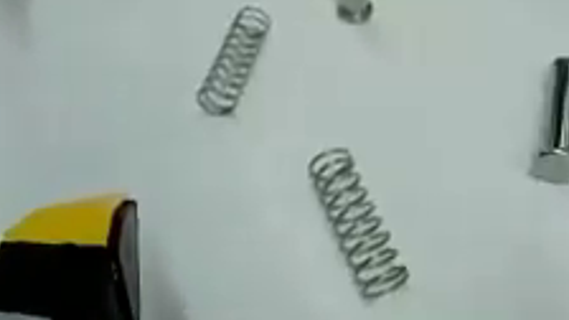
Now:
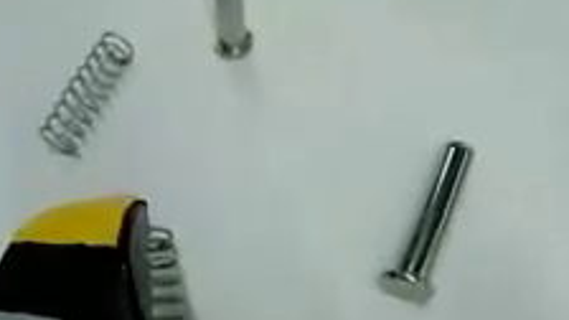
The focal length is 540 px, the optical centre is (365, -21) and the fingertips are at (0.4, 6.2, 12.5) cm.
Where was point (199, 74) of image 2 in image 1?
[330, 38]
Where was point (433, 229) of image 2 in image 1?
[563, 119]
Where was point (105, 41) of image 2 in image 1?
[244, 15]
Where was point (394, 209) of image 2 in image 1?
[523, 116]
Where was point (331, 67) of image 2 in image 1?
[441, 21]
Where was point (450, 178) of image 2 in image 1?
[564, 83]
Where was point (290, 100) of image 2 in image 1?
[415, 52]
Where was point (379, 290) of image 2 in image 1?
[532, 177]
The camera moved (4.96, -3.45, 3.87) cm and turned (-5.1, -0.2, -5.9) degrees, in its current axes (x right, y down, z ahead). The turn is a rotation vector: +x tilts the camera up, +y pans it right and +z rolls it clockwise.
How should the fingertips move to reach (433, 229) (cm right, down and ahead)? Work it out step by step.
Same point in image 1: (563, 119)
Lens distortion: noticeable, but triangulation still works here
Corrected for the turn = (563, 119) rotated by (5.1, 0.2, 5.9) degrees = (548, 88)
Shift in y = 88 − 229 = -141 px
Pixels from centre = 88 − (-21) = 109 px
Depth = (focal length × move down − pixels from centre × move ahead) / shift = (540 × (-3.45) − 109 × 3.87) / (-141) = (-1863 − 421.83) / (-141) = -2284.83 / (-141) = 16.2 cm
Right of the camera ≈ 2.2 cm
Down from the camera ≈ 8.2 cm
From the fingertips = (right, down, depth) − fingertips = (2.2, 8.2, 16.2) − (0.4, 6.2, 12.5) = (1.8, 2.0, 3.7) cm
Would the fingertips close on that exact spot? no
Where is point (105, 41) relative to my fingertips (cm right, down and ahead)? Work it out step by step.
Same point in image 1: (244, 15)
Lens distortion: too large to triangulate
Depth ≈ 19.9 cm
Right of the camera ≈ -10.5 cm
Down from the camera ≈ 2.5 cm
From the fingertips = (right, down, depth) − fingertips = (-10.5, 2.5, 19.9) − (0.4, 6.2, 12.5) = (-10.9, -3.7, 7.4) cm
Would the fingertips close on that exact spot? no
